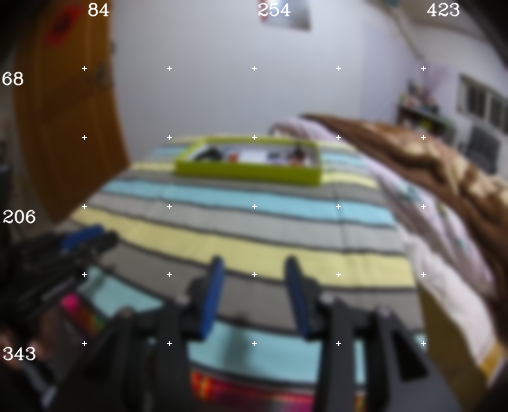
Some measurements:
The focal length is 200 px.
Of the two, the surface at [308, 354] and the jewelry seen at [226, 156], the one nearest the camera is the surface at [308, 354].
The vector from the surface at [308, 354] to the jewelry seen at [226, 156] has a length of 38.2 centimetres.
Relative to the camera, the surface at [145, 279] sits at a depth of 18.1 centimetres.
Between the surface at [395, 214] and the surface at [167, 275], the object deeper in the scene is the surface at [395, 214].
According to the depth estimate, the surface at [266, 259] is 20.5 centimetres from the camera.
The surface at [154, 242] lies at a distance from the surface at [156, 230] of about 2.4 centimetres.
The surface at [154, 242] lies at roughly 22.8 centimetres from the camera.
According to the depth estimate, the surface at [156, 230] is 24.6 centimetres from the camera.
